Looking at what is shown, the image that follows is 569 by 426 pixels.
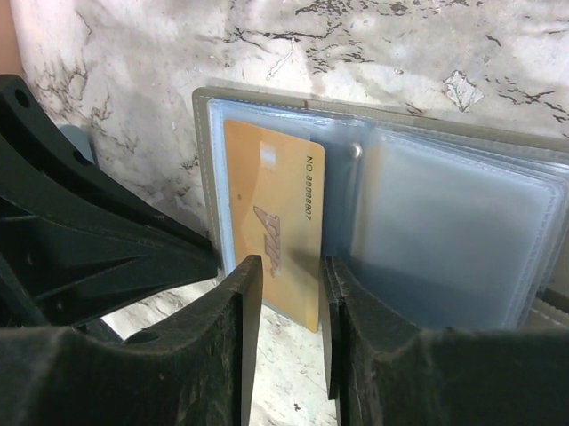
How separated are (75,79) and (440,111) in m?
0.23

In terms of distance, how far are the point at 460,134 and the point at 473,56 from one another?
0.02 metres

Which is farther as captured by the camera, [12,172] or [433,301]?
[12,172]

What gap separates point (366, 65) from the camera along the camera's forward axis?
0.417ft

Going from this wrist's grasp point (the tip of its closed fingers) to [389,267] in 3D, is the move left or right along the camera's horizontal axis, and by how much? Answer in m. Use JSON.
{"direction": "right", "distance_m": 0.033}

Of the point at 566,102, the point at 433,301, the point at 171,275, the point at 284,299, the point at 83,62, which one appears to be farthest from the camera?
the point at 83,62

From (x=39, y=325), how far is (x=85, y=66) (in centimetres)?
15.2

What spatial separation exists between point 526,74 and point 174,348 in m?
0.11

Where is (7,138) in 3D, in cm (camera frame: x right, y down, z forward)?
(-11.0, -3.0, 16.0)

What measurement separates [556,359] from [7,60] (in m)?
0.35

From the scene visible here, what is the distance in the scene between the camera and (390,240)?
0.12 metres

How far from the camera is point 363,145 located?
0.13 metres

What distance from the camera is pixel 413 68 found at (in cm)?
11.8

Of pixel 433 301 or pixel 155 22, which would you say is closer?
pixel 433 301

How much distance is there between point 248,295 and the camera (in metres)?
0.11

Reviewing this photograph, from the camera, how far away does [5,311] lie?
0.17 metres

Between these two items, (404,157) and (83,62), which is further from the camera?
(83,62)

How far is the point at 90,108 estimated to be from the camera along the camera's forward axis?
251 mm

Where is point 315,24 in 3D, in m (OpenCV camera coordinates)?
(0.011, -0.066, 0.134)

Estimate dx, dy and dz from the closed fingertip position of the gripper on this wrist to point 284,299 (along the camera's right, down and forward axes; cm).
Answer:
(-0.3, 1.9, 2.3)

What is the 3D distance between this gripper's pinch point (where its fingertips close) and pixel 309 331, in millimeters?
55

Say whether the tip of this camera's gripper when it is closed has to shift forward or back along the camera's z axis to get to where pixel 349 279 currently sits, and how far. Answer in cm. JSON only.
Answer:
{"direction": "back", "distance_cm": 3.7}

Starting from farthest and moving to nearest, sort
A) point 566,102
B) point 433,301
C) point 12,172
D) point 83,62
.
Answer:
point 83,62 > point 12,172 > point 433,301 > point 566,102

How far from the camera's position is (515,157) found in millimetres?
97

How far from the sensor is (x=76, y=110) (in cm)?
26.3

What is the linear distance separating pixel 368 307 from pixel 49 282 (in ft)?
0.48

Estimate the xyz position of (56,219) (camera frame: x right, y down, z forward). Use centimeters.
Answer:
(-8.7, 0.3, 15.2)
